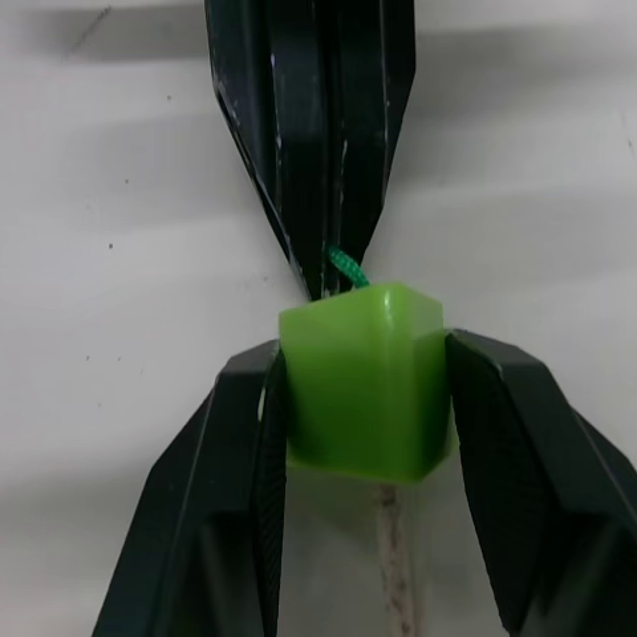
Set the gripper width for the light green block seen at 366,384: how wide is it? 1.1 inches
